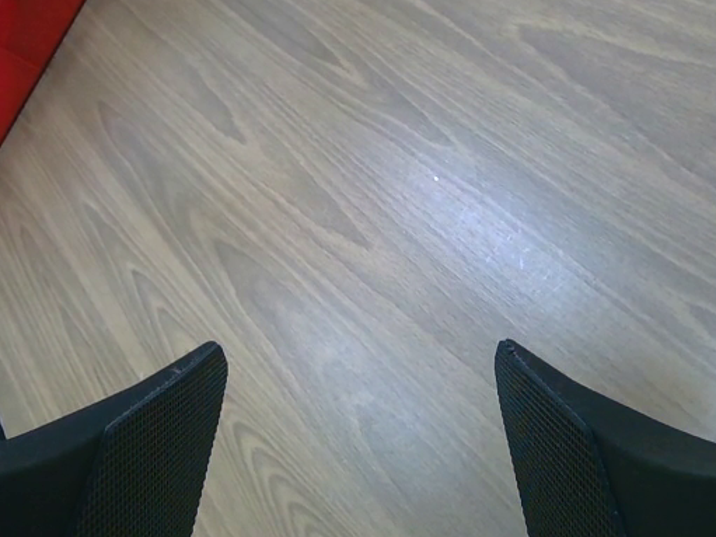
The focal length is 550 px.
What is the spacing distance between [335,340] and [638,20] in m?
0.227

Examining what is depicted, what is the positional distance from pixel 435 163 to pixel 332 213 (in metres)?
0.069

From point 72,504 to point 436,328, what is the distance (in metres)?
0.221

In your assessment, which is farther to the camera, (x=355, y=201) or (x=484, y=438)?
(x=355, y=201)

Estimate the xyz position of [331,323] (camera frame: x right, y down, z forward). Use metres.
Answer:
(-0.015, 0.032, 0.317)

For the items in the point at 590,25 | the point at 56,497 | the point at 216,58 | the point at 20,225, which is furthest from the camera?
the point at 20,225

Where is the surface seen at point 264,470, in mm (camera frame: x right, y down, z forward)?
(-54, 117, 317)

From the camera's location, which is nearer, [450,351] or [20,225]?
[450,351]

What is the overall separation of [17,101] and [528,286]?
538 mm

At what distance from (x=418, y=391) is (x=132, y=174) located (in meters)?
0.303

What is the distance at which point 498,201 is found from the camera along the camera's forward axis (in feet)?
0.925

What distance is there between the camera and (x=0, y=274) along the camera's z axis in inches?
20.33

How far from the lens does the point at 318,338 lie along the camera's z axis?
1.047ft

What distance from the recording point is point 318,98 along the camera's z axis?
0.362m

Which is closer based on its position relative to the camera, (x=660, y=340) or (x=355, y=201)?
(x=660, y=340)

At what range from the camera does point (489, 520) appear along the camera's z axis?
24.7 cm

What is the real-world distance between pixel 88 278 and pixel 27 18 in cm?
26.4

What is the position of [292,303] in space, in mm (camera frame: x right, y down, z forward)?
(-40, 21, 335)

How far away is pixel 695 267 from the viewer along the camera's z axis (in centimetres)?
22.8

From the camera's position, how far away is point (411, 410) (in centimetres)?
28.0

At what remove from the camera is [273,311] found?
34.0 cm

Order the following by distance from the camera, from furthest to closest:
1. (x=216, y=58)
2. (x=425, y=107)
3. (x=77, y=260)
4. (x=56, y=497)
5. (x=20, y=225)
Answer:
(x=20, y=225) → (x=77, y=260) → (x=216, y=58) → (x=425, y=107) → (x=56, y=497)

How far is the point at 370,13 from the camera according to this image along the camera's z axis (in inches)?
14.04
